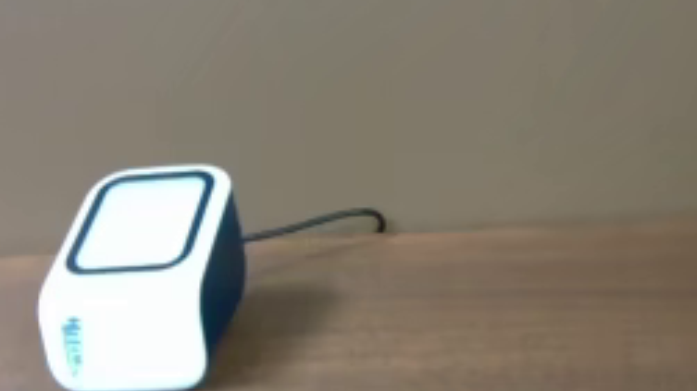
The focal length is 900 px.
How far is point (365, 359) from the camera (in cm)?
49.6
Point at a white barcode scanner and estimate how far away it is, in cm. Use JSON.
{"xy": [140, 295], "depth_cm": 46.4}
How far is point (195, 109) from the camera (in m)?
0.619
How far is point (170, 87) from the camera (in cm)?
61.3
